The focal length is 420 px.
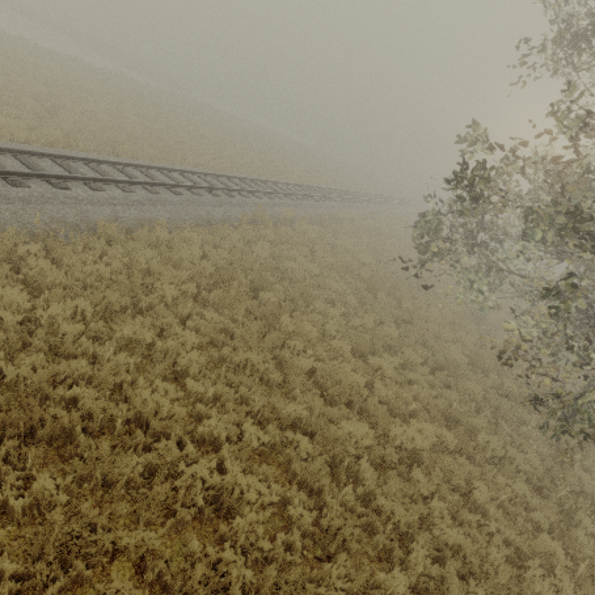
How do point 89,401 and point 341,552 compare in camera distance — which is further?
point 341,552

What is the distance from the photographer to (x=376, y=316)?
13.7 metres

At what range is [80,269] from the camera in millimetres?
8729

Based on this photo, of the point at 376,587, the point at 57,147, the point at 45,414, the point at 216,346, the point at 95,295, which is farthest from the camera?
the point at 57,147

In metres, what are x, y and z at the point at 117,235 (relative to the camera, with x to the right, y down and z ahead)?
(-4.40, -1.55, 10.16)

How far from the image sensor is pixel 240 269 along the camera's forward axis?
1231 centimetres

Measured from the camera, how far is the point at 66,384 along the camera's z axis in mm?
6291

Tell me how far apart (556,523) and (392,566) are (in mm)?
4406

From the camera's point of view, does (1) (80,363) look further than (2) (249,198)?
No

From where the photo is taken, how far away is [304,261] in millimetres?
15121

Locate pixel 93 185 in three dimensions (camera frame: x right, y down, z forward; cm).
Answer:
(-587, -326, 1187)

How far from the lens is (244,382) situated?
796 cm

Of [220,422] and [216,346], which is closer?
[220,422]

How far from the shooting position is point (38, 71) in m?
24.4

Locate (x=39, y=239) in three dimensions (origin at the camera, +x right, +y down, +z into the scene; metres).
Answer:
(-5.66, -1.31, 9.15)

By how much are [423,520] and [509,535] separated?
5.59 ft

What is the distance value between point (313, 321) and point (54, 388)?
6.75 metres

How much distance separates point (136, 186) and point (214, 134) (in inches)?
839

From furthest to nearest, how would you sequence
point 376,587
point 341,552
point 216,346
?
1. point 216,346
2. point 341,552
3. point 376,587

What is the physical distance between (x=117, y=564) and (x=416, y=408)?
716cm

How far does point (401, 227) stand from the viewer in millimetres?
32678

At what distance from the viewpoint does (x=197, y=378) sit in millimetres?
7745
